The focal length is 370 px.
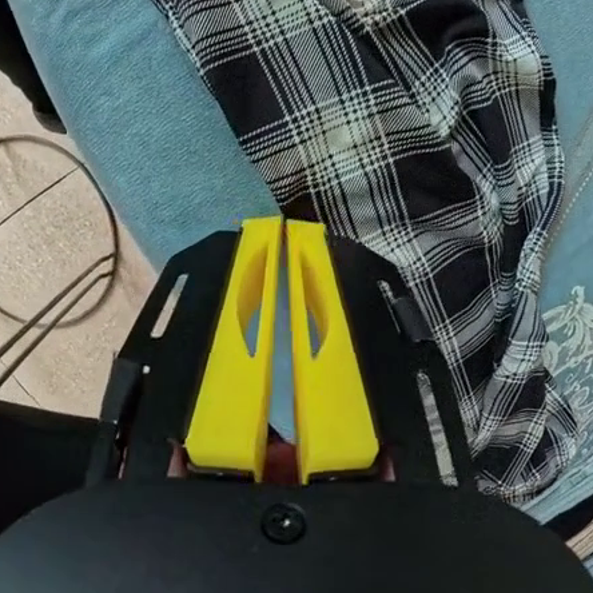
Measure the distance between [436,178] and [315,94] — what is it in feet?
0.279

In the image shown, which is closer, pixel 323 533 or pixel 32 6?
pixel 323 533

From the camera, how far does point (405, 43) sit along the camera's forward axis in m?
0.166

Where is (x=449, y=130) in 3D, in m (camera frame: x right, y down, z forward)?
(0.089, -0.093, 0.189)

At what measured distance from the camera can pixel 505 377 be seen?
268 millimetres

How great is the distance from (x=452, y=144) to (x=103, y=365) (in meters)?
0.972

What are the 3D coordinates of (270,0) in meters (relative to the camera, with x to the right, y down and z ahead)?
(-0.012, -0.140, 0.141)

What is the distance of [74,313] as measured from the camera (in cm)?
83.9

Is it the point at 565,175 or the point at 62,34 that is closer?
the point at 62,34

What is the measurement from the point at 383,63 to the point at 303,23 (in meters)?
0.049

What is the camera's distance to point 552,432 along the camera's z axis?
0.298m

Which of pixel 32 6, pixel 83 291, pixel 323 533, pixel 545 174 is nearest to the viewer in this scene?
pixel 323 533

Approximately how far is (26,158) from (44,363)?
1.793ft

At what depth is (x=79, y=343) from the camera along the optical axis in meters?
0.874

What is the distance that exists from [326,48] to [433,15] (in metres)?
0.071

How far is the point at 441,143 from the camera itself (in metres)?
0.191

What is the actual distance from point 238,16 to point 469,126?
0.147 metres

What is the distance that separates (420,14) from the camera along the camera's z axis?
158 millimetres

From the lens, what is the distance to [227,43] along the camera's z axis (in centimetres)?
14.9

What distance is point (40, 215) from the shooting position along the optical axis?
28.87 inches

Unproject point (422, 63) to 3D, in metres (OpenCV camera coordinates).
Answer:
(0.072, -0.126, 0.173)

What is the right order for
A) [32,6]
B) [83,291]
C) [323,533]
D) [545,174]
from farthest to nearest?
1. [83,291]
2. [545,174]
3. [32,6]
4. [323,533]

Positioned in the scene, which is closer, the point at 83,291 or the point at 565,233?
the point at 565,233
